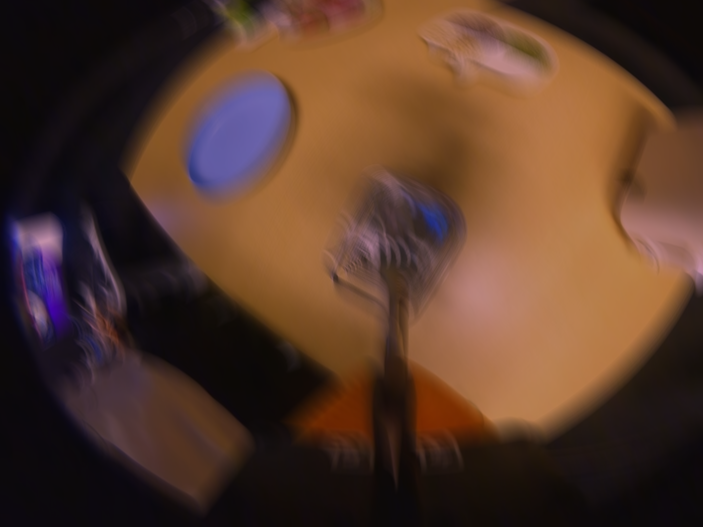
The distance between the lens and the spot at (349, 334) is 32.1 cm.
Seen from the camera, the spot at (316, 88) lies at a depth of 27.1 cm.
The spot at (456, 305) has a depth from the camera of 27.1 cm.
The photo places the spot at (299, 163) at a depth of 29.7 cm.
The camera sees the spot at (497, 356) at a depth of 26.7 cm.
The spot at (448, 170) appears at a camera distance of 24.5 cm.
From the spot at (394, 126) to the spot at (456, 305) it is 24.7 cm.
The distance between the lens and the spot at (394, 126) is 25.3 cm.
